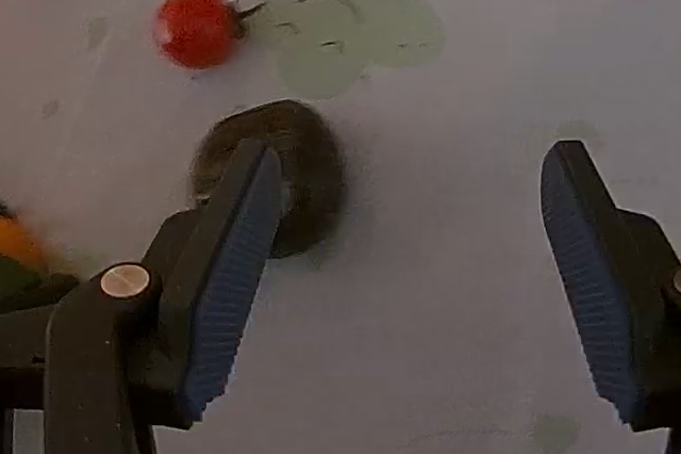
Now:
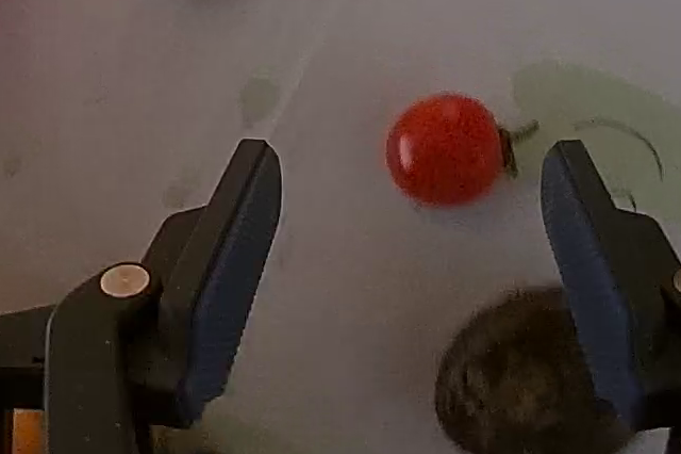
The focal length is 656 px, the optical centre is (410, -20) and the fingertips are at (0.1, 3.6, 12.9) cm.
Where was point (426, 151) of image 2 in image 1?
[178, 28]
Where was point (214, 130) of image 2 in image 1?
[72, 57]
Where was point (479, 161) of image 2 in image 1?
[215, 30]
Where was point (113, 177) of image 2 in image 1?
[13, 105]
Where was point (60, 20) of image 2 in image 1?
out of view
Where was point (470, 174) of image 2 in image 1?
[211, 40]
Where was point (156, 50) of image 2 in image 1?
[39, 16]
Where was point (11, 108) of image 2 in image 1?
out of view
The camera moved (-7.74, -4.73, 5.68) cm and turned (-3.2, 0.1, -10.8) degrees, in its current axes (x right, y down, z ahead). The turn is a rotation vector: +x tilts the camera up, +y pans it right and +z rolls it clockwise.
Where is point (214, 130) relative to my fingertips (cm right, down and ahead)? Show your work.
Same point in image 1: (72, 57)
Lens distortion: large, but it mostly cancels out here
With the camera's turn undone = (72, 57) rotated by (3.2, -0.1, 10.8) degrees = (66, -44)
Parallax in y = -44 - 130 = -174 px
Pixels from centre = -44 - (-20) = -24 px
Depth = (focal length · move down - pixels from centre · move ahead) / parallax = (656 · (-4.73) - (-24) · 5.68) / (-174) = (-3102.88 - (-136.32)) / (-174) = -2966.56 / (-174) = 17.0 cm
Right of the camera ≈ -5.3 cm
Down from the camera ≈ 4.1 cm
From the fingertips = (right, down, depth) - fingertips = (-5.3, 4.1, 17.0) - (0.1, 3.6, 12.9) = (-5.4, 0.5, 4.1) cm
Between the fingers? no
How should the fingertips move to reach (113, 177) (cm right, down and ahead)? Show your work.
Same point in image 1: (13, 105)
Lens distortion: large, but it mostly cancels out here
With the camera's turn undone = (13, 105) rotated by (3.2, -0.1, 10.8) degrees = (1, -8)
Parallax in y = -8 - 177 = -185 px
Pixels from centre = -8 - (-20) = 12 px
Depth = (focal length · move down - pixels from centre · move ahead) / parallax = (656 · (-4.73) - 12 · 5.68) / (-185) = (-3102.88 - 68.16) / (-185) = -3171.04 / (-185) = 17.1 cm
Right of the camera ≈ -8.6 cm
Down from the camera ≈ 5.7 cm
From the fingertips = (right, down, depth) - fingertips = (-8.6, 5.7, 17.1) - (0.1, 3.6, 12.9) = (-8.7, 2.1, 4.2) cm
Between the fingers? no
